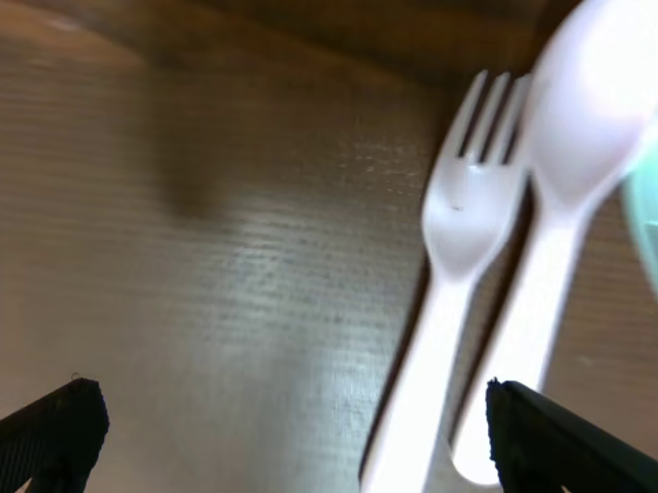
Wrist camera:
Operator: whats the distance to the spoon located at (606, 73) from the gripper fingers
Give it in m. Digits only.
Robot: 0.11
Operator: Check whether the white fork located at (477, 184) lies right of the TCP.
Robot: yes
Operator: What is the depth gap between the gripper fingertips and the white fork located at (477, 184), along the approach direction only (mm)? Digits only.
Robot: 53
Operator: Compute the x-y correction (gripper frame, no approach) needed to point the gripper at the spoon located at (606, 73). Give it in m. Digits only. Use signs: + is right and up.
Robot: 0.08, 0.06
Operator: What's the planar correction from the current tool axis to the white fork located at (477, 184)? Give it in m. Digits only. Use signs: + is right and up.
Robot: 0.06, 0.03
